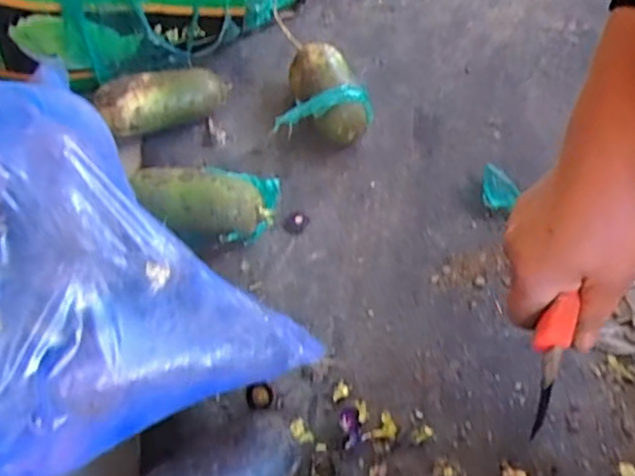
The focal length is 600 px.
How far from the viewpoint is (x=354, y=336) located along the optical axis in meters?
0.530

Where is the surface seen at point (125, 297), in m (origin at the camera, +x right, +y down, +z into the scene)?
(-0.121, 0.038, 0.381)

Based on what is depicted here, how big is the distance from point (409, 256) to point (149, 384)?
28.7 cm

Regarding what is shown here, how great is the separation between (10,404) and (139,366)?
0.075 meters

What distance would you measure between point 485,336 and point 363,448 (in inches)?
5.81

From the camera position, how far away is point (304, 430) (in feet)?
1.478

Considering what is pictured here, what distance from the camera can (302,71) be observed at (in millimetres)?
647

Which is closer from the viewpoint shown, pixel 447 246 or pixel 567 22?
pixel 447 246

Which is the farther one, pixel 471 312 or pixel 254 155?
pixel 254 155

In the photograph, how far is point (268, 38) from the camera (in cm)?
74.8

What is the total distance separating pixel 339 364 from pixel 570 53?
49.5 centimetres

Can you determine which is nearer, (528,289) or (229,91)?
(528,289)

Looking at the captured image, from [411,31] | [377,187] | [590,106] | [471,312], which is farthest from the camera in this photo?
[411,31]

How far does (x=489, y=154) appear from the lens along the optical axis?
657 mm

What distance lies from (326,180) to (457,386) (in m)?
0.256

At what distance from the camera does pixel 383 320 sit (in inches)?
21.18

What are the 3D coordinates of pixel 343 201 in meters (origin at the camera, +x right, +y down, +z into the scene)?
(0.027, -0.038, 0.626)

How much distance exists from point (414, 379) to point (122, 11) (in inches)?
18.44

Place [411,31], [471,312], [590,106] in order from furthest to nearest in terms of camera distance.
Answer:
1. [411,31]
2. [471,312]
3. [590,106]

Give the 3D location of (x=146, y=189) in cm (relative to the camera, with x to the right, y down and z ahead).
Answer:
(-15.7, -4.4, 55.2)

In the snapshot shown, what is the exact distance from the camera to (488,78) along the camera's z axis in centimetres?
72.6

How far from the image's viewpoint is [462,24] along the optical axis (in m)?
0.770

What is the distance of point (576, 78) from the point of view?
71.5cm
